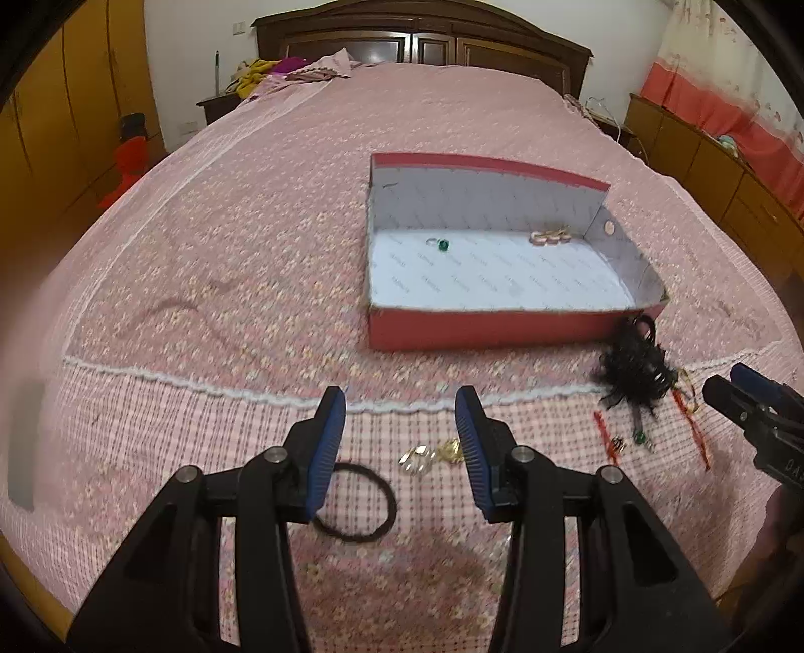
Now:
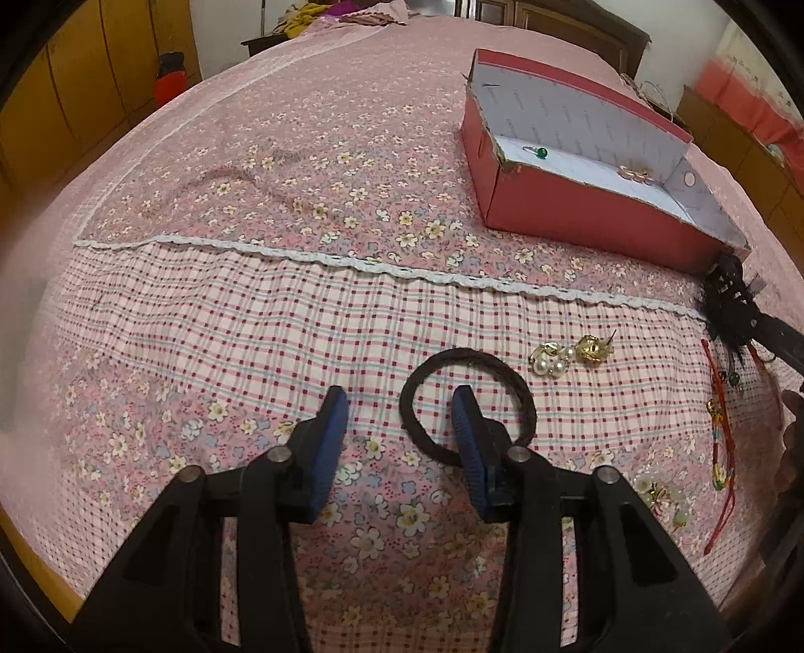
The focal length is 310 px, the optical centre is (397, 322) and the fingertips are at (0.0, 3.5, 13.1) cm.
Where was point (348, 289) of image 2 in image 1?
[265, 418]
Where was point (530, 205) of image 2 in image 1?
[401, 334]
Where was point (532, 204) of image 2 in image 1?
[403, 334]
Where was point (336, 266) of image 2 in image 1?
[256, 402]
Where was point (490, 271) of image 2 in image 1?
[369, 395]
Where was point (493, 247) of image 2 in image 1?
[374, 371]
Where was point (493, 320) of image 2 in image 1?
[370, 435]
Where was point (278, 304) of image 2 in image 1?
[220, 431]
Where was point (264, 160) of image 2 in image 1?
[203, 290]
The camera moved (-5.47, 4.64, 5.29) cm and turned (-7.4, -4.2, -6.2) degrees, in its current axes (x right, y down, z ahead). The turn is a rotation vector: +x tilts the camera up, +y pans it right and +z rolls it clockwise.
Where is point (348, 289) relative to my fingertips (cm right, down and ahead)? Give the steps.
In image 1: (265, 418)
Lens distortion: too large to triangulate
Estimated depth ≈ 14.3 cm
Right of the camera = (x - centre x) * depth / focal length = (348 - 397) * 14.3 / 310 = -2.3 cm
Down from the camera = (y - centre y) * depth / focal length = (289 - 322) * 14.3 / 310 = -1.5 cm
From the fingertips = (right, down, depth) - fingertips = (-2.3, -1.5, 14.3) - (0.0, 3.5, 13.1) = (-2.3, -5.0, 1.2) cm
Between the fingers? no
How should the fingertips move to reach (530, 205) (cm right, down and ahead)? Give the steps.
In image 1: (401, 334)
Lens distortion: too large to triangulate
Estimated depth ≈ 15.1 cm
Right of the camera ≈ 7.3 cm
Down from the camera ≈ -6.5 cm
From the fingertips = (right, down, depth) - fingertips = (7.3, -6.5, 15.1) - (0.0, 3.5, 13.1) = (7.3, -10.0, 2.0) cm
Between the fingers? no
